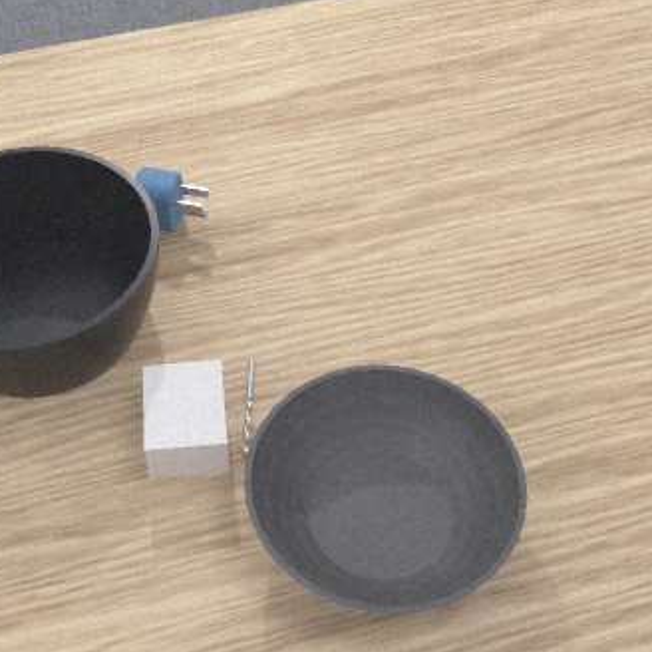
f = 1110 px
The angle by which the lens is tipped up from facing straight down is 38 deg.
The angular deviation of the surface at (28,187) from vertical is 11 deg.
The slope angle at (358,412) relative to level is 48 deg.
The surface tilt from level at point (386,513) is 0 deg.
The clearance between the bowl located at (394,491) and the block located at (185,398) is 0.6 in.
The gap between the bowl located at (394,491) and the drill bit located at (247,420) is 0.9 in.
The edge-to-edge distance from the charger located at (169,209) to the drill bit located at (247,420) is 3.7 in.
